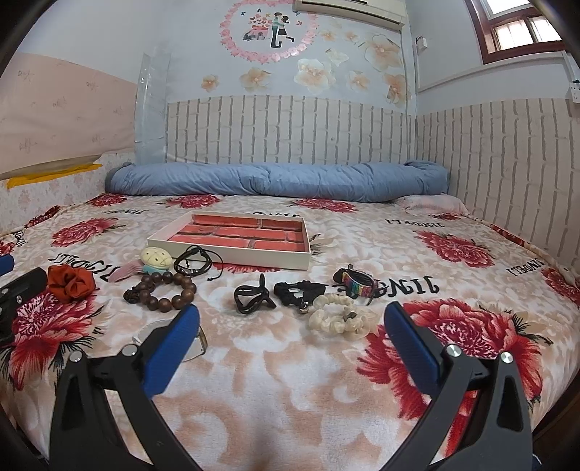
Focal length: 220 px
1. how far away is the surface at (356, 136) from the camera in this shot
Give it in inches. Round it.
54 inches
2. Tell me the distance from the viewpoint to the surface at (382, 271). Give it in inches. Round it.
16 inches
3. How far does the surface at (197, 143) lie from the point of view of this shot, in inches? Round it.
53 inches
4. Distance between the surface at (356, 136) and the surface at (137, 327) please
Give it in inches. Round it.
61 inches
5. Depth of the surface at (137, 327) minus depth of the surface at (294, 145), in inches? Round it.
-47 inches
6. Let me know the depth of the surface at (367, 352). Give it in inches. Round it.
8 inches
